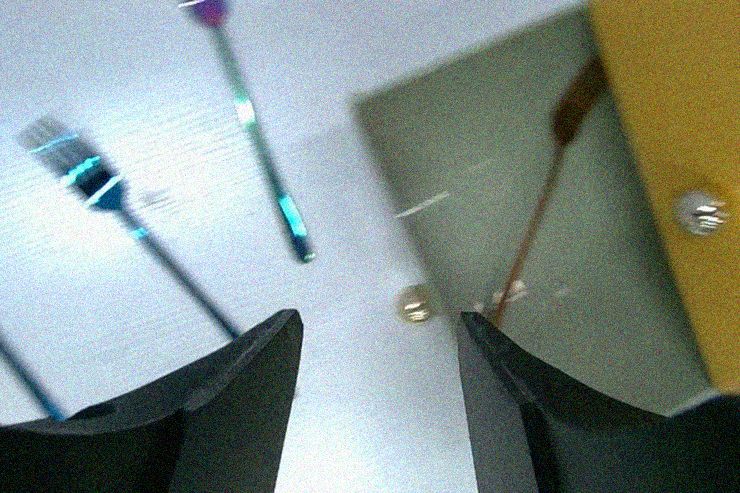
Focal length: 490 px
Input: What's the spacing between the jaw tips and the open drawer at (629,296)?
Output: About 10.2 inches from the open drawer at (629,296).
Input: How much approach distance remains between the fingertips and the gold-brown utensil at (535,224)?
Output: 5.9 inches forward.
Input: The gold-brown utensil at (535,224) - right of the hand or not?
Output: yes
